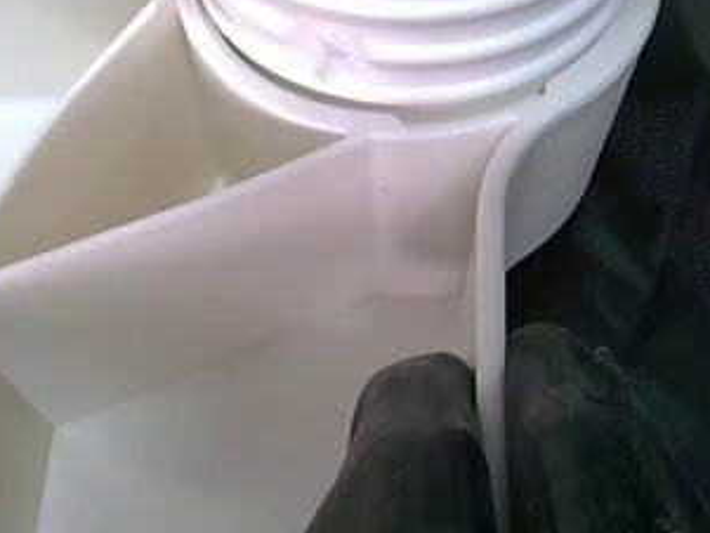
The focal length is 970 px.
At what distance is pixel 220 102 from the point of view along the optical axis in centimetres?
11.8

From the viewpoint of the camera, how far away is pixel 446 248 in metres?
0.126

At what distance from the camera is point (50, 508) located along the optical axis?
0.440 feet

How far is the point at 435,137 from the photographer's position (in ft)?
0.353

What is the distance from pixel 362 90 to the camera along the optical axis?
105mm

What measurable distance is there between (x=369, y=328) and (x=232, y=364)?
20 millimetres

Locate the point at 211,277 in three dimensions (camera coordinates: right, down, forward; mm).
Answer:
(-18, 1, 120)

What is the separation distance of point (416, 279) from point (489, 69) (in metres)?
0.038

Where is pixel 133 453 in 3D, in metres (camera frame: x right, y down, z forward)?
(-0.031, 0.026, 0.136)

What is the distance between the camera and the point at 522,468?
0.234ft

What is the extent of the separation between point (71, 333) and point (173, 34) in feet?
0.148

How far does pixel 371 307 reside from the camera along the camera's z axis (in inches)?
5.45

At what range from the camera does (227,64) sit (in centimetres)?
10.9

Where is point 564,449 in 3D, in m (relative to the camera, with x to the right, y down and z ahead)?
(0.015, 0.013, 0.069)

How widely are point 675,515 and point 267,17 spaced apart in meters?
0.064

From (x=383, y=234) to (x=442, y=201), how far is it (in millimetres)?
10

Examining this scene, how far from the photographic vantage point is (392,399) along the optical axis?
7.9 cm
